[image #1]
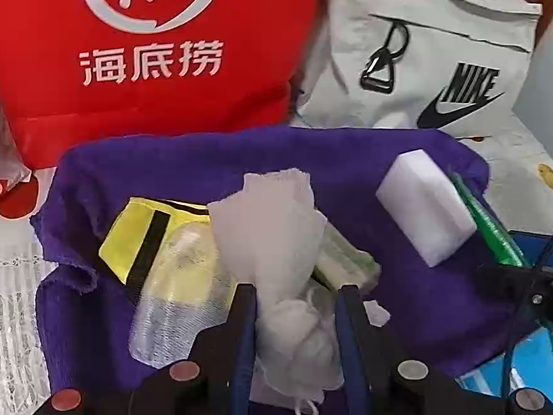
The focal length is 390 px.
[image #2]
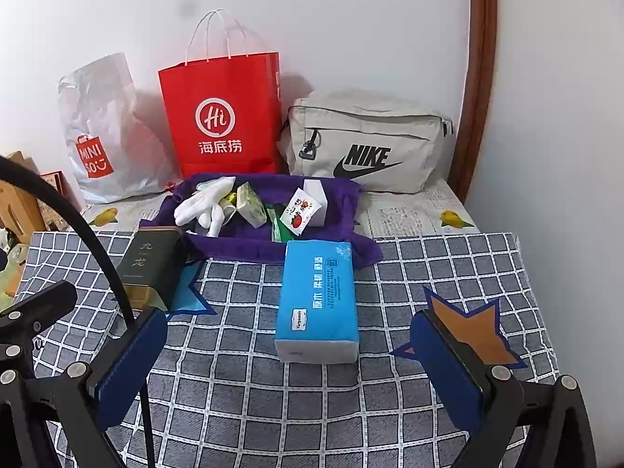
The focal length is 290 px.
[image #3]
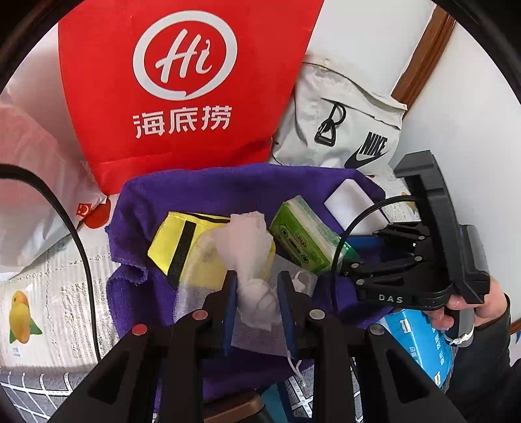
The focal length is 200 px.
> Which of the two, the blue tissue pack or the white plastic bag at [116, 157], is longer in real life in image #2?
the white plastic bag
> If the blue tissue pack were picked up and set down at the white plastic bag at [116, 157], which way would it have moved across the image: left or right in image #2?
left
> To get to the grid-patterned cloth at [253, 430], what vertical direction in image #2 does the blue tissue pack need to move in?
down
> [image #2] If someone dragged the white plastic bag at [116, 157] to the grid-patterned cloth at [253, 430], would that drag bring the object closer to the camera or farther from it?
closer
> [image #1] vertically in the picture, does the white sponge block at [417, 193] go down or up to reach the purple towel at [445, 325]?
down
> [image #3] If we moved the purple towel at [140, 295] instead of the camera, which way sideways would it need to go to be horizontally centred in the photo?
right
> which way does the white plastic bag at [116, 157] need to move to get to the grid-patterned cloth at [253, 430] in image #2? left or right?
right
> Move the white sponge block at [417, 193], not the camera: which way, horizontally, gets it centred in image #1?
left
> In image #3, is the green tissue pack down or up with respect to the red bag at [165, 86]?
down
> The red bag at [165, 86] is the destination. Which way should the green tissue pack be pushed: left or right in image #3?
left
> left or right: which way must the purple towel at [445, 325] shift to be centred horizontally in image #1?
left
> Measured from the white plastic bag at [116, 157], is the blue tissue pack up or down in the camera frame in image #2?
down
